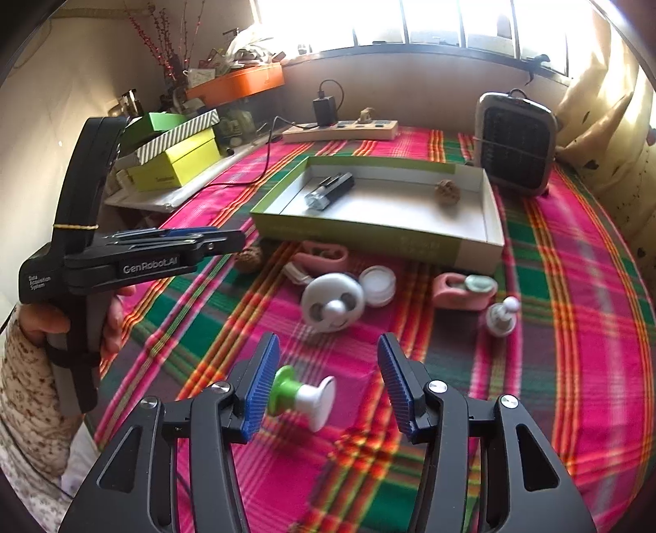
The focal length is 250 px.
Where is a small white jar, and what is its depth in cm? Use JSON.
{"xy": [378, 285], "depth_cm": 18.3}
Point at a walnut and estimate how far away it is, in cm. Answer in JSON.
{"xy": [447, 190], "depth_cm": 24.4}
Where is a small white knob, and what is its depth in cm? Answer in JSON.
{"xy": [502, 316], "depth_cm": 14.1}
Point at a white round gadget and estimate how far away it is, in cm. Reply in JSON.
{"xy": [333, 307], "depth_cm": 16.9}
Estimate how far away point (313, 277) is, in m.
0.222
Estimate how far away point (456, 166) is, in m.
0.258
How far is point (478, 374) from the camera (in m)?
0.137
